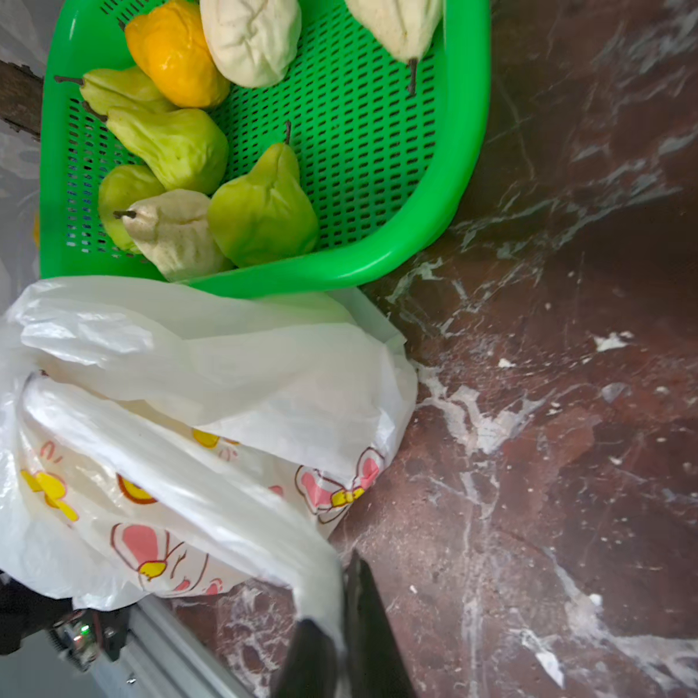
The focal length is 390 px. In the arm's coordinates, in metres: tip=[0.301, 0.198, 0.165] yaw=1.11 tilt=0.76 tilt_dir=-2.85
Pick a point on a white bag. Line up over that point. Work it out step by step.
White bag: pixel (78, 490)
Spot straight below the gripper: (341, 574)
Offset right in the picture ≈ -0.111 m
Offset up in the picture ≈ 0.004 m
Picture right, in the arm's axes = (cos(yaw), sin(yaw)) = (cos(1.11), sin(1.11)) = (0.445, 0.896)
Picture up, in the arm's axes = (-sin(yaw), cos(yaw)) = (-0.896, 0.445)
Move = offset right * picture right + offset up * picture up = -0.111 * (0.445, 0.896) + 0.004 * (-0.896, 0.445) = (-0.053, -0.098) m
Target = tip + move = (0.301, 0.198) + (-0.053, -0.098) = (0.248, 0.100) m
Length of the move = sqrt((-0.053)^2 + (-0.098)^2) = 0.111 m
Lined up before moving (within 0.02 m)? 0.111 >= 0.02, so no
